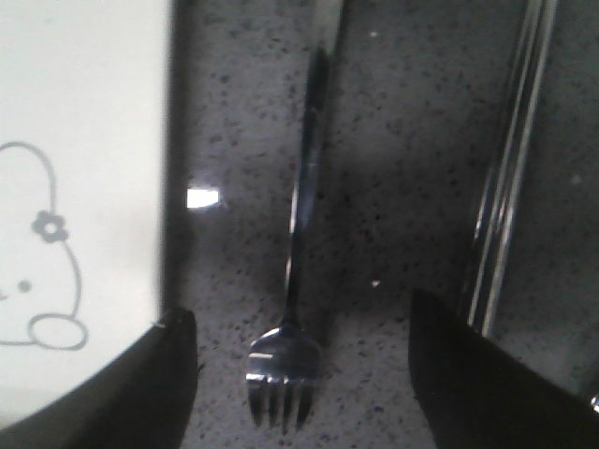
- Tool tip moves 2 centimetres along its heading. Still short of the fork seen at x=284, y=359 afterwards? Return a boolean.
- true
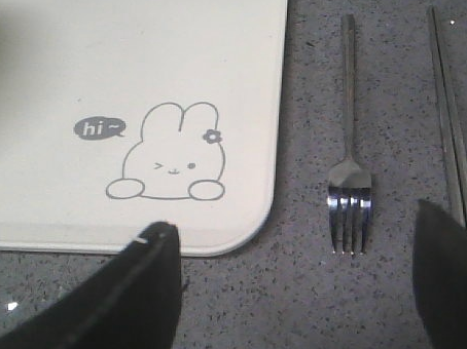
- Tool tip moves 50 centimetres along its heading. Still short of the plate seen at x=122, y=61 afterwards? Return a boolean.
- false
